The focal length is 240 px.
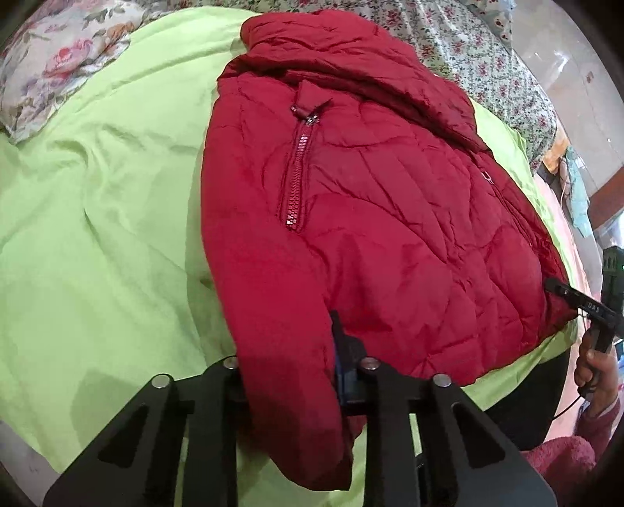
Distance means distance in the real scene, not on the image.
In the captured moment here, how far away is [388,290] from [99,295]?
0.613ft

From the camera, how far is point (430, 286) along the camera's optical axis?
0.510 feet

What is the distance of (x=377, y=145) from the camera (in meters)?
0.212

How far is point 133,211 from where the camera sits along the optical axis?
0.488 ft

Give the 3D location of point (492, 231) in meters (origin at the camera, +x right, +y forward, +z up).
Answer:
(0.242, 0.231, 0.030)

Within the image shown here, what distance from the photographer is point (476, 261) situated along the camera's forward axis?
203 millimetres

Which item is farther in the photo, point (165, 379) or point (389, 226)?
point (389, 226)

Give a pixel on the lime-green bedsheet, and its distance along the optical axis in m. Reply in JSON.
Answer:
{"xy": [98, 234], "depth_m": 0.131}

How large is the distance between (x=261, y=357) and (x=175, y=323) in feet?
0.263

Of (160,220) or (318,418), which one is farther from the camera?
(160,220)

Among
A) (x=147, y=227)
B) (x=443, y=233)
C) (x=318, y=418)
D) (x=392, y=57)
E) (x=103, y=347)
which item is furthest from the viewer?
(x=392, y=57)

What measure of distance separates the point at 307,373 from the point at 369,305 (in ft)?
0.217

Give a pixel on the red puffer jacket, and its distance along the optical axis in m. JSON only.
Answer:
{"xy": [374, 218], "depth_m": 0.171}

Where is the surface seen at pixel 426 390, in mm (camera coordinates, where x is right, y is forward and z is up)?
(42, 64, -46)

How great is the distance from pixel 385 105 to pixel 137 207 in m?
0.299

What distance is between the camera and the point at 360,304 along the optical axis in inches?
5.08

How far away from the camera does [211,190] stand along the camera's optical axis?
111 millimetres

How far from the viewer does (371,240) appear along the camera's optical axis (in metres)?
0.156

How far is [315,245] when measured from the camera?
0.132 m
